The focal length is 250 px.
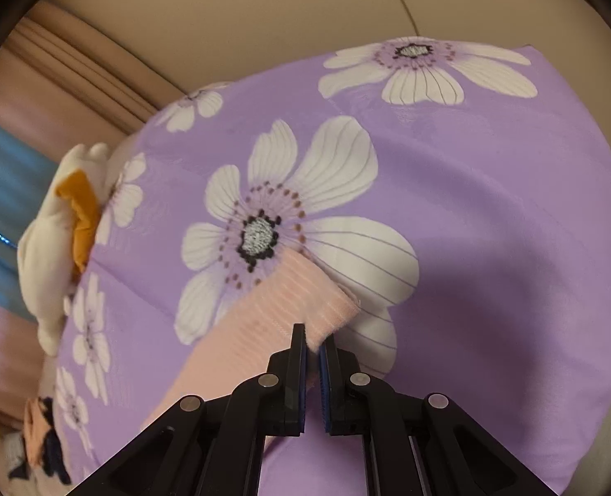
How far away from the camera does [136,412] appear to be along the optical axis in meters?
0.212

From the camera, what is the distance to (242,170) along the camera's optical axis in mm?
266

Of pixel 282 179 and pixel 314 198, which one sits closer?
pixel 314 198

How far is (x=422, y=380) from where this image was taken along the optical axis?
0.100 m

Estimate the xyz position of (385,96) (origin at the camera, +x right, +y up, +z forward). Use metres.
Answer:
(0.067, 0.132, 0.184)

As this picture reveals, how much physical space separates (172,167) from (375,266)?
1.364 feet

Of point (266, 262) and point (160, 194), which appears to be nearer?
point (266, 262)

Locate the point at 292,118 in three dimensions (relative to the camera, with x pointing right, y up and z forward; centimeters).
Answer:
(-1.5, 13.9, 24.7)

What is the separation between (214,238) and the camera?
0.803ft

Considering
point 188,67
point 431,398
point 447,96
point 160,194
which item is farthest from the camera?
point 188,67

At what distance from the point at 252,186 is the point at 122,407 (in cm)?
34.9

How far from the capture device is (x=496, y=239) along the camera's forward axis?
105 millimetres

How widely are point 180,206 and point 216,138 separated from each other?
0.121 meters

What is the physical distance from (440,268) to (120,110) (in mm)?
1460

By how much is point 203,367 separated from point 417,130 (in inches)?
9.39

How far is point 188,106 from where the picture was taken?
0.473 meters

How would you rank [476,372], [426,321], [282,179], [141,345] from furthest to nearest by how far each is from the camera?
[141,345] > [282,179] > [426,321] > [476,372]

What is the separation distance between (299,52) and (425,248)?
0.917m

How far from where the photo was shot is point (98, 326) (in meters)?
0.333

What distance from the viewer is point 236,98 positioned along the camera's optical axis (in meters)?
0.391

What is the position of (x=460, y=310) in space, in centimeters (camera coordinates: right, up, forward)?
(7.4, -2.9, 10.3)

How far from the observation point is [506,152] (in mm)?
116

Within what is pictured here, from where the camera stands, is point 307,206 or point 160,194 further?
point 160,194
